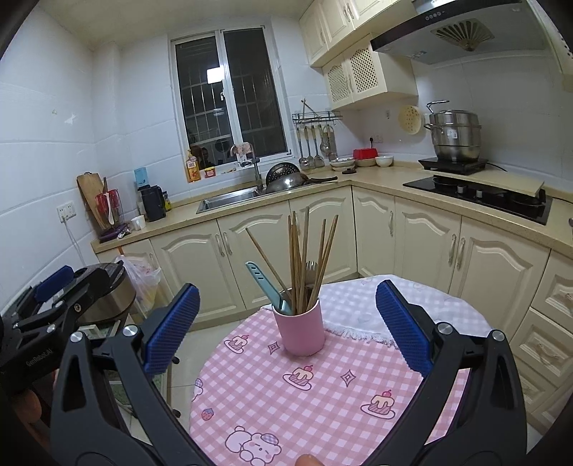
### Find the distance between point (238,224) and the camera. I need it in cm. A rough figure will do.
125 centimetres

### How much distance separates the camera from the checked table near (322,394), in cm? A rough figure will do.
27 centimetres

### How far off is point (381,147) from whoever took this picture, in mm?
1759 millimetres

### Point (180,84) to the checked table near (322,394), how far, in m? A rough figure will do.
2.10 metres

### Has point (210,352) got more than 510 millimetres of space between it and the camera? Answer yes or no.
yes

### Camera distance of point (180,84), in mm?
1452 millimetres

